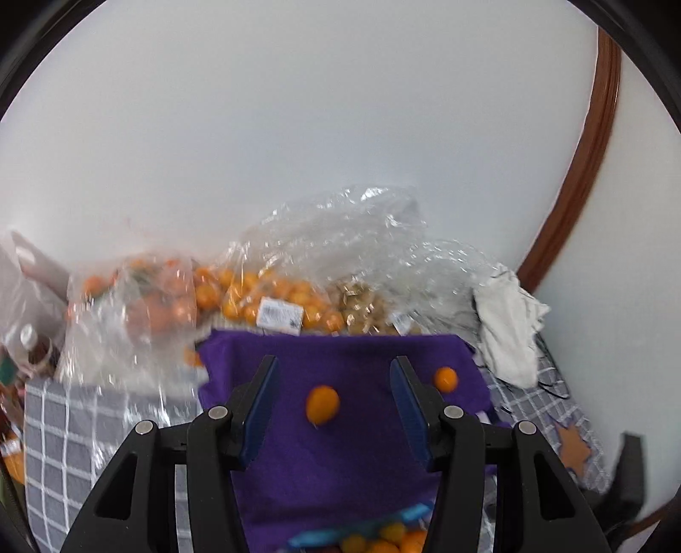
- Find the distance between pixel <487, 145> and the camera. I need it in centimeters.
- 34.8 cm
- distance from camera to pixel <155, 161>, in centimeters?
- 24.8 cm
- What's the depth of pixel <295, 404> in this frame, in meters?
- 0.264 m
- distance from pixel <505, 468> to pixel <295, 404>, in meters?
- 0.238 m
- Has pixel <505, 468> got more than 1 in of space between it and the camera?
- yes
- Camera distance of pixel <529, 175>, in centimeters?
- 40.4 cm
